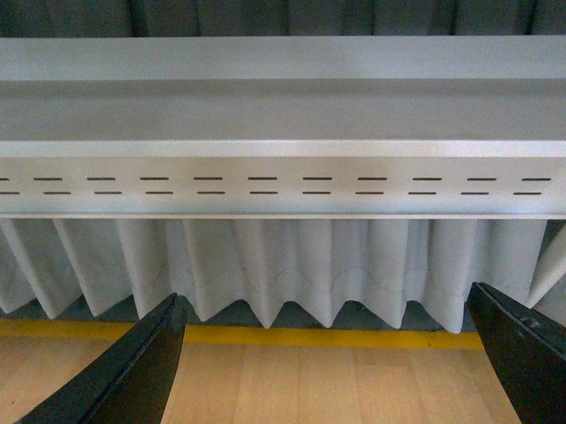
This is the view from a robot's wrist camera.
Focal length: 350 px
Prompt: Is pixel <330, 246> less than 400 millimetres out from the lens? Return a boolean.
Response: False

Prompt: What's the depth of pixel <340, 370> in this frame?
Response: About 723 millimetres

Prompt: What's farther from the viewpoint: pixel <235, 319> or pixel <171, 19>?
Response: Pixel <235, 319>

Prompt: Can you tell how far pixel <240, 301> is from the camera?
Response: About 813 millimetres

